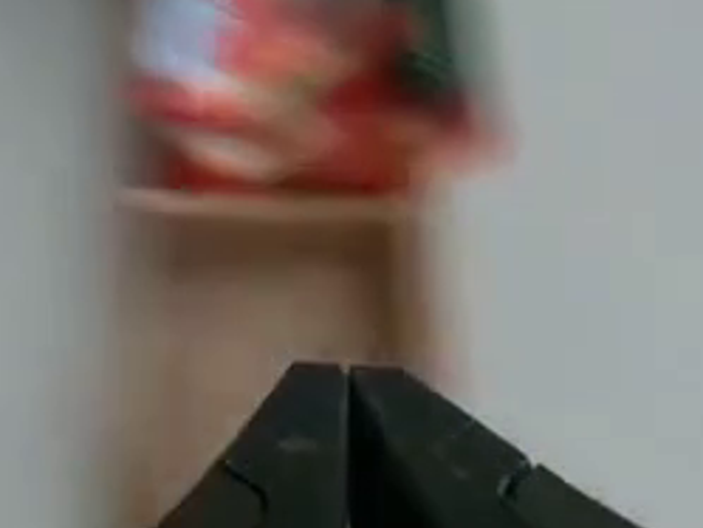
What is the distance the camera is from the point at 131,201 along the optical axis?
25.5 cm

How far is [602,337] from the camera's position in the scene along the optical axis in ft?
0.897

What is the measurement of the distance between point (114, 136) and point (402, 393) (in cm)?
18.8

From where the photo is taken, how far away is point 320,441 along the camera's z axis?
80mm

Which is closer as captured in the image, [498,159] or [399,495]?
[399,495]

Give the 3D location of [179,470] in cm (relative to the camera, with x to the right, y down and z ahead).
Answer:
(-4.6, 5.4, 24.0)

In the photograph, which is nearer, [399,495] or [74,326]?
[399,495]

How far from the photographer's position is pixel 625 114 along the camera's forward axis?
0.965 feet

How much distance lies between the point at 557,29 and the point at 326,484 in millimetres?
252

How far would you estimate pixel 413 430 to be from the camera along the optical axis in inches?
3.29

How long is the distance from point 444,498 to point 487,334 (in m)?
0.198

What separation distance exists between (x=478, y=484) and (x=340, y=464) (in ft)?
0.037

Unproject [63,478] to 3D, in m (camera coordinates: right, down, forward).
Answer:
(-0.075, 0.056, 0.233)

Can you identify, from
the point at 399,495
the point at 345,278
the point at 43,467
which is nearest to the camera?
the point at 399,495

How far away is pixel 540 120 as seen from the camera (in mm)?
287

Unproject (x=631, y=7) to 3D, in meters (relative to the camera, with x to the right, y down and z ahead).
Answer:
(0.090, -0.084, 0.304)

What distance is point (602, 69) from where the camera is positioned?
29.7cm

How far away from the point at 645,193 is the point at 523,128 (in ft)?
0.137

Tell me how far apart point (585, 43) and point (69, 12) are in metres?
0.163

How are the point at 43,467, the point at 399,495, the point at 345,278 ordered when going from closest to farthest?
the point at 399,495
the point at 43,467
the point at 345,278

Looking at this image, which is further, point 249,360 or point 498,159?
point 498,159

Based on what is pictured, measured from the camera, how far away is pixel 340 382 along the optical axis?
9.5 cm

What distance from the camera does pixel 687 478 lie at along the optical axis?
10.54 inches
